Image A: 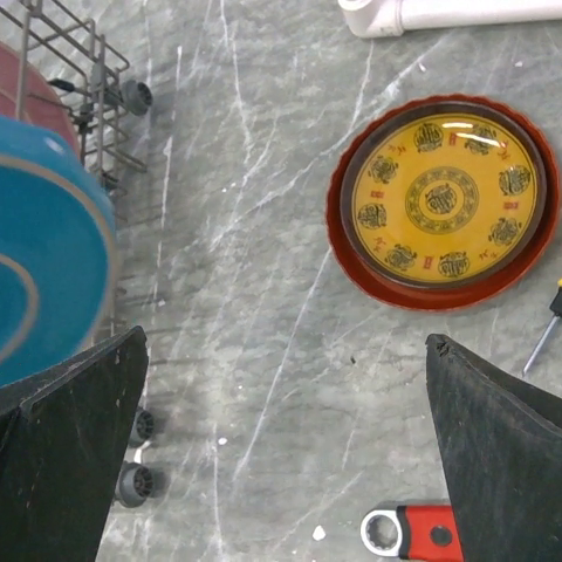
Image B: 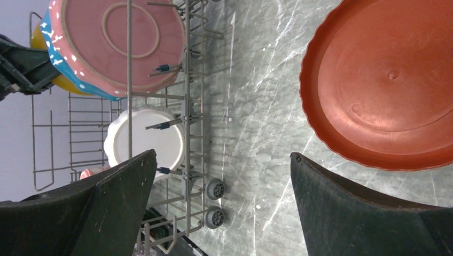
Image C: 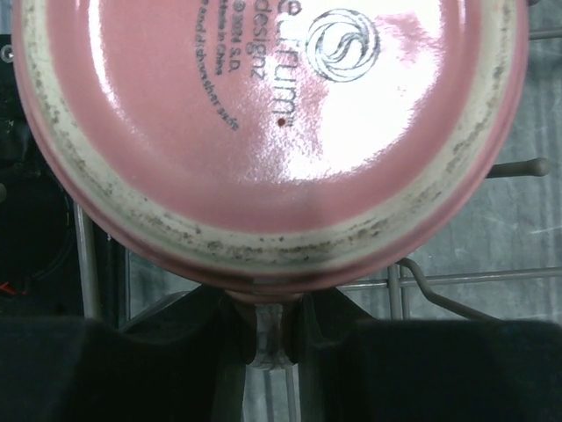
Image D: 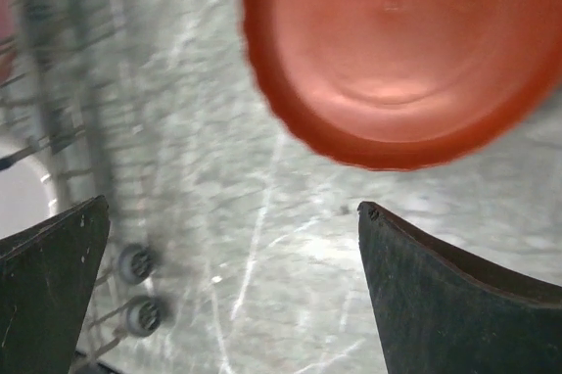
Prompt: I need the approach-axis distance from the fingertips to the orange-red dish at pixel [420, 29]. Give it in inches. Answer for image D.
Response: Approx. 4.2 inches.

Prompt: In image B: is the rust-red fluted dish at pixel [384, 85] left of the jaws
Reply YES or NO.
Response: NO.

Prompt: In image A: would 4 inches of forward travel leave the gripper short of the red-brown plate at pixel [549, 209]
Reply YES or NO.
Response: YES.

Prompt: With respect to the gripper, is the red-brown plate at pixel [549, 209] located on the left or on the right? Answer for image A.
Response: That's right.

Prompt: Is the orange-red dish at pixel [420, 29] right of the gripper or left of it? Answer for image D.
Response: My answer: right.

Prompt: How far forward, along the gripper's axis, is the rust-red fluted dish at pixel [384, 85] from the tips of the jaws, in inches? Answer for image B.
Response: Looks like 3.5 inches.

